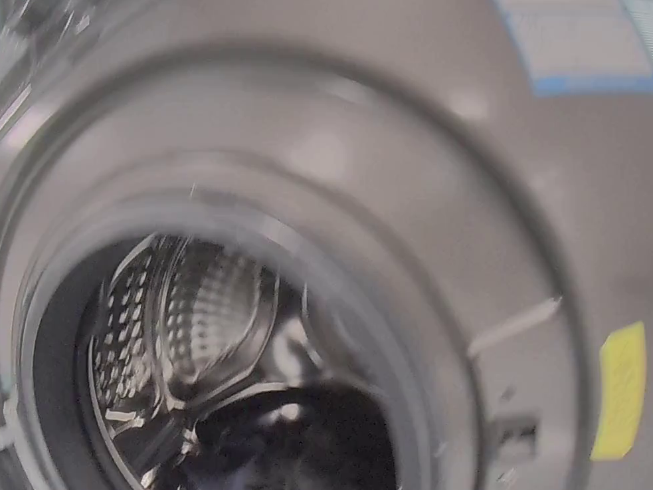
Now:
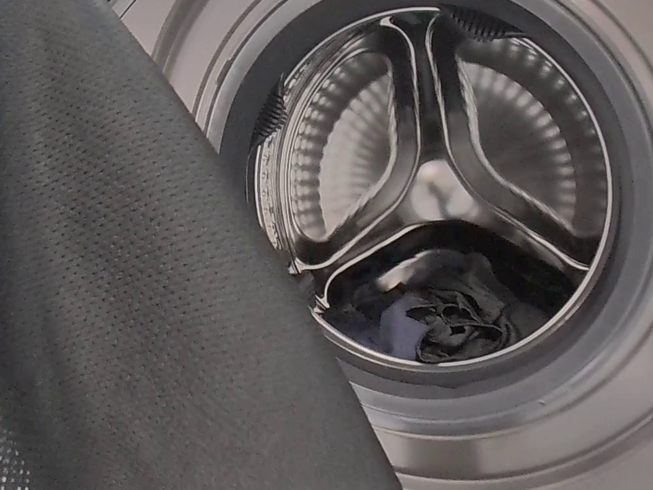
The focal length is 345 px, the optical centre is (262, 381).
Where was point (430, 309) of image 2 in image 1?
[263, 488]
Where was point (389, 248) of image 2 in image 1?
[255, 398]
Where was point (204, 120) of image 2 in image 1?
[18, 335]
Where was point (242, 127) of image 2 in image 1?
[60, 331]
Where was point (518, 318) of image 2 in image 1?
out of view
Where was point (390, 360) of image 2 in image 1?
out of view
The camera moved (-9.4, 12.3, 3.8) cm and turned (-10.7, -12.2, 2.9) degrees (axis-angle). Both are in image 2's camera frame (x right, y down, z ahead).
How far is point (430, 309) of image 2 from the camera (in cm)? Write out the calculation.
Match in image 1: (263, 488)
Lens distortion: too large to triangulate
Depth ≈ 34.8 cm
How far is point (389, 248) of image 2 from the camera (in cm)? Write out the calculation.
Match in image 1: (255, 398)
Lens distortion: too large to triangulate
Depth ≈ 46.2 cm
